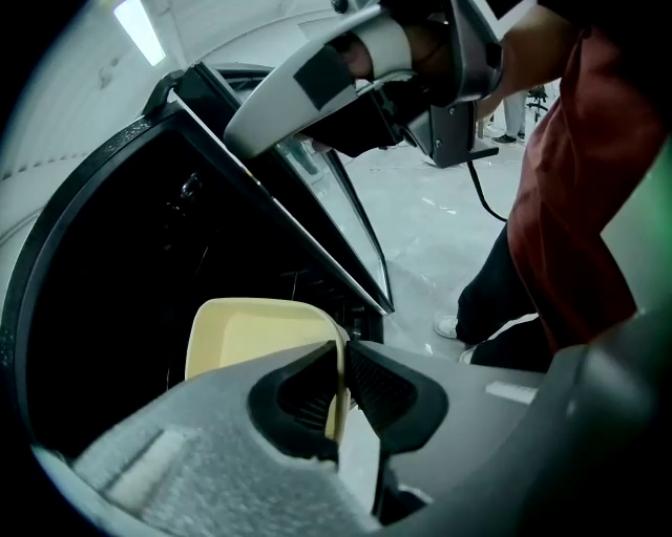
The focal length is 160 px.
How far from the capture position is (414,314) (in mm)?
824

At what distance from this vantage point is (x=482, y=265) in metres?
0.740

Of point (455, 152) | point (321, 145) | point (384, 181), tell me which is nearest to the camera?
point (455, 152)

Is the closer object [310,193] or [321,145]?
[321,145]

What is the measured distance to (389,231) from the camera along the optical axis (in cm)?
115.0

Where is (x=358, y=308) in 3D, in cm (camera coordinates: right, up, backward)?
(9.5, -20.2, -71.6)

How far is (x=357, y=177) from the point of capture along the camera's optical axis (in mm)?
1644

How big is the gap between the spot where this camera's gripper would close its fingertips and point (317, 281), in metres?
0.344

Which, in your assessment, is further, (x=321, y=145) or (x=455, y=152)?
(x=321, y=145)

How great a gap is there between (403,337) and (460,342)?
0.303 meters

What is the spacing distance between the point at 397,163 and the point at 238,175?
1.810 m

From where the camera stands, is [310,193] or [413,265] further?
[413,265]

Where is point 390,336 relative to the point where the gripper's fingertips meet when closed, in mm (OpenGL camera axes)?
(287, -348, -718)

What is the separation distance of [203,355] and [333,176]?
1.861ft

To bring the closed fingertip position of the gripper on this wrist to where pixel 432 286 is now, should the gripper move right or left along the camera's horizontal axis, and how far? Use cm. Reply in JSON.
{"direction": "right", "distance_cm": 54.1}

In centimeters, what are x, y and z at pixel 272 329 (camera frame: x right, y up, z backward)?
(-6.0, -5.9, -13.3)

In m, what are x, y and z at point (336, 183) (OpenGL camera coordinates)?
(-0.005, 0.293, -0.523)

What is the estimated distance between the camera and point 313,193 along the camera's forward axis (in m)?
0.220

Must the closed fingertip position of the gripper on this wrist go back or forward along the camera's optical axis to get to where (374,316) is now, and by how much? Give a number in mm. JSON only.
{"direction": "forward", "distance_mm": 716}

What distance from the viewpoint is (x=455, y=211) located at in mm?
965

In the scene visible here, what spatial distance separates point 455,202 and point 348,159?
1562 millimetres

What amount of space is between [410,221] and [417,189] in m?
0.377

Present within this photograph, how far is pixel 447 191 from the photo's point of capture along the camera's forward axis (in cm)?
106.1

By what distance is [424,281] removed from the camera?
2.866 feet

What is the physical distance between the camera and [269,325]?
134mm

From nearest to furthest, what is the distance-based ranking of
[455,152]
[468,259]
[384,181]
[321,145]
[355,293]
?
[455,152] → [321,145] → [355,293] → [468,259] → [384,181]

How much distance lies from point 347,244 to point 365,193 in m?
1.338
